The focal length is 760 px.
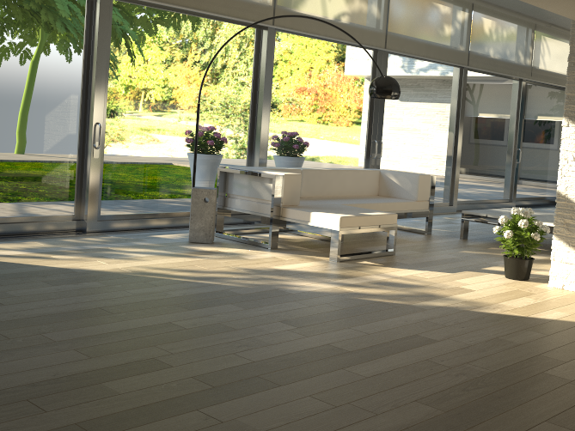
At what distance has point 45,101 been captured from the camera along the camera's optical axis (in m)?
6.52

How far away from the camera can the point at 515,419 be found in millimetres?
2942

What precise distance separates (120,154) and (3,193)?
1060 mm

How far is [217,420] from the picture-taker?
2.80 metres

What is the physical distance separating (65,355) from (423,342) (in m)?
1.73

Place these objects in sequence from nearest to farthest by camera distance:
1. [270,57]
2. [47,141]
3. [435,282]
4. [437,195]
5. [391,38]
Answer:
1. [435,282]
2. [47,141]
3. [270,57]
4. [391,38]
5. [437,195]

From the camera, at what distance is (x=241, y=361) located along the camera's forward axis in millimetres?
3491

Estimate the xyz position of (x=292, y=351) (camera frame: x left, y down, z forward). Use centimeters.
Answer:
(-3, 64, 367)

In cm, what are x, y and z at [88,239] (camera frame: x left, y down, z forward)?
(164, 20, 651)

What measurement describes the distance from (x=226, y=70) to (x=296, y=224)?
208cm

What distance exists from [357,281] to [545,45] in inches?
321

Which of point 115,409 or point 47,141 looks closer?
point 115,409

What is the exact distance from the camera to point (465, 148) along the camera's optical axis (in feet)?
36.0

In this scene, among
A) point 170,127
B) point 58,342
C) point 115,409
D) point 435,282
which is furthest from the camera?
point 170,127

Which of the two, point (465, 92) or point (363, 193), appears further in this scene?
point (465, 92)

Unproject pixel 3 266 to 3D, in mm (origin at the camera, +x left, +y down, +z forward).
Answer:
(1868, 331, 5237)

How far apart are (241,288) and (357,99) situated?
15.0 ft

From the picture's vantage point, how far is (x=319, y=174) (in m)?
7.65

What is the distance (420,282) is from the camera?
555cm

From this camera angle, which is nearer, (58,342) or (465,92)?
(58,342)

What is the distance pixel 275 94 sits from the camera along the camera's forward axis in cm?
808

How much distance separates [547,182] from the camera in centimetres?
1312

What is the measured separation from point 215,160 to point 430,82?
3667 mm
